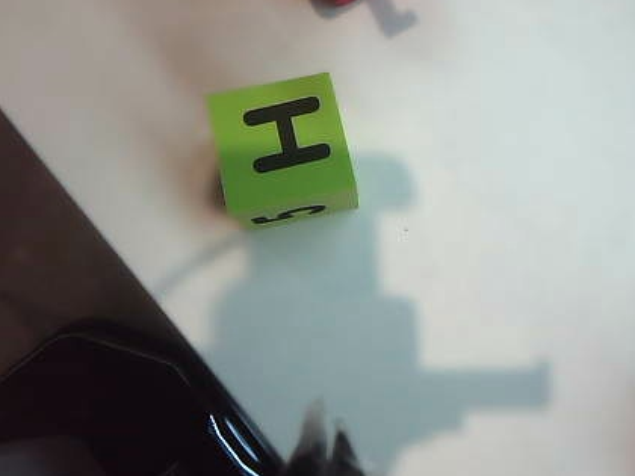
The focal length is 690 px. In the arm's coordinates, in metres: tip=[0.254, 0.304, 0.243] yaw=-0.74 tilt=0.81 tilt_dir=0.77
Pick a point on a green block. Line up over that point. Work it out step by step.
Green block: at (281, 144)
Spot straight below the gripper: (344, 387)
Error right in the picture ~ -0.027 m
Error up in the picture ~ 0.093 m
Picture right, in the arm's axes = (cos(yaw), sin(yaw)) = (cos(-0.74), sin(-0.74)) = (0.738, -0.674)
Picture up, in the arm's axes = (-sin(yaw), cos(yaw)) = (0.674, 0.738)
Move = error right * picture right + error up * picture up = -0.027 * (0.738, -0.674) + 0.093 * (0.674, 0.738) = (0.043, 0.087) m
New position = tip + move = (0.254, 0.304) + (0.043, 0.087) = (0.297, 0.391) m
Length of the move = sqrt(0.043**2 + 0.087**2) = 0.097 m
Lined up already (within 0.02 m)? 0.097 >= 0.02, so no
